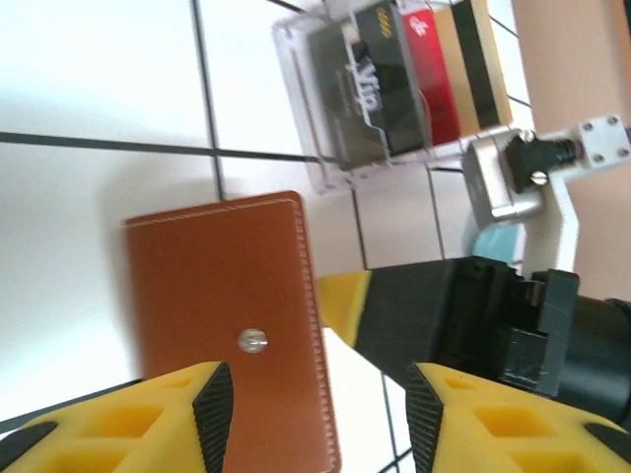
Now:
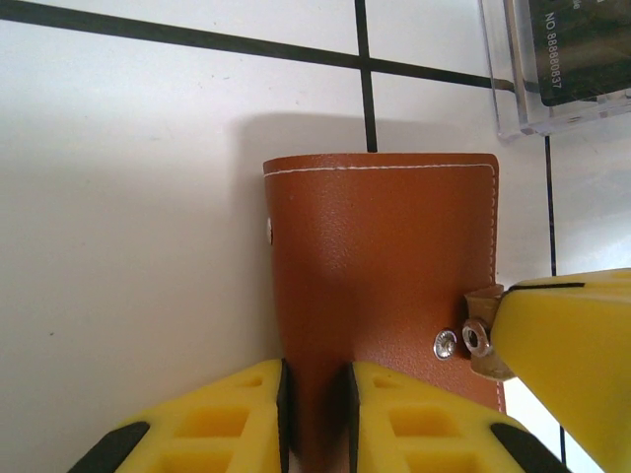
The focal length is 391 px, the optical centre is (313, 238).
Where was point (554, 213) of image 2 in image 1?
[363, 238]
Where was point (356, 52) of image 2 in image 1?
[210, 147]
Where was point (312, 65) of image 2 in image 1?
[182, 156]
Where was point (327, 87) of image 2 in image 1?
[192, 167]
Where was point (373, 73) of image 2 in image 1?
[222, 158]
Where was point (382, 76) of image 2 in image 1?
[229, 159]
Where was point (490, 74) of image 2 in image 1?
[304, 154]
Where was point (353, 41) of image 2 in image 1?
[208, 141]
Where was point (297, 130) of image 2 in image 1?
[173, 192]
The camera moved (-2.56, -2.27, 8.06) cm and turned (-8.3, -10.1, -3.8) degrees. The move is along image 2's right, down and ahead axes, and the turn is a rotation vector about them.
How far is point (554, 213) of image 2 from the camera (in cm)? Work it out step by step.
In image 1: (363, 238)
Lens distortion: small
Corrected for the turn = (363, 238) rotated by (8.3, 10.1, 3.8) degrees = (438, 186)
Shift in x = 438 - 554 = -116 px
Pixels from centre = 438 - 313 = 125 px
Depth = (focal length · move right - pixels from centre · move ahead) / shift = (391 · (-2.56) - 125 · 8.06) / (-116) = (-1000.96 - 1007.5) / (-116) = -2008.46 / (-116) = 17.3 cm
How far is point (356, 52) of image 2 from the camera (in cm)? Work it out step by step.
In image 1: (210, 147)
Lens distortion: small
Corrected for the turn = (210, 147) rotated by (8.3, 10.1, 3.8) degrees = (286, 84)
Shift in x = 286 - 356 = -70 px
Pixels from centre = 286 - 313 = -27 px
Depth = (focal length · move right - pixels from centre · move ahead) / shift = (391 · (-2.56) - (-27) · 8.06) / (-70) = (-1000.96 - (-217.62)) / (-70) = -783.34 / (-70) = 11.2 cm
